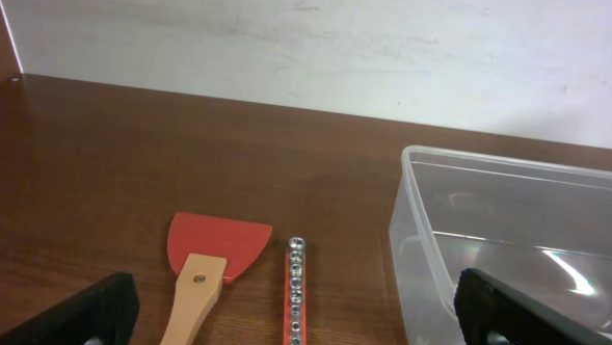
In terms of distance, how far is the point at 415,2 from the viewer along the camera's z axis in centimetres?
51.9

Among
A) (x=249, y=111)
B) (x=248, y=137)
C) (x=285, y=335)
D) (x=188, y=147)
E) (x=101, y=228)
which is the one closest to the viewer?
(x=285, y=335)

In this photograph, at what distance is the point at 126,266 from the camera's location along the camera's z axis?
0.290 meters

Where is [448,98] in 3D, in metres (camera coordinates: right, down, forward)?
(0.251, -0.132, 0.598)

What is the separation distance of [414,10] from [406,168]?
0.353 meters

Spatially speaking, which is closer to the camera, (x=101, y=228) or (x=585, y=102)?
(x=101, y=228)

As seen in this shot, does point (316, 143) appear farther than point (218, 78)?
No

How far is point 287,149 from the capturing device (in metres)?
0.495

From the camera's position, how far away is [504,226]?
0.356m

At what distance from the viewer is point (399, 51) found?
560 mm

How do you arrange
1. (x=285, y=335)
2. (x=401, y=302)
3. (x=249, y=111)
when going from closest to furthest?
(x=285, y=335) < (x=401, y=302) < (x=249, y=111)

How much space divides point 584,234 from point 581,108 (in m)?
0.365

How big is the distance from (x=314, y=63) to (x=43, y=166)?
0.418 meters

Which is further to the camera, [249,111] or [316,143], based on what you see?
[249,111]

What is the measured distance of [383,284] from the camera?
1.022 feet

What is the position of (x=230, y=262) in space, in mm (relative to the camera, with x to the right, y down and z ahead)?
(-66, 78, 292)

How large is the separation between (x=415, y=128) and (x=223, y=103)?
13.62 inches

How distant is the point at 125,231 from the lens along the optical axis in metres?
0.324

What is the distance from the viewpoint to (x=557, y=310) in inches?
12.15

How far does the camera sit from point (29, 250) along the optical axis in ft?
0.951

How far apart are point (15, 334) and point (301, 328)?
0.221 meters

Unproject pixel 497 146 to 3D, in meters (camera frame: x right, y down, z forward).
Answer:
(0.332, -0.046, 0.590)

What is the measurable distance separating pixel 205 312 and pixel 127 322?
0.179 meters
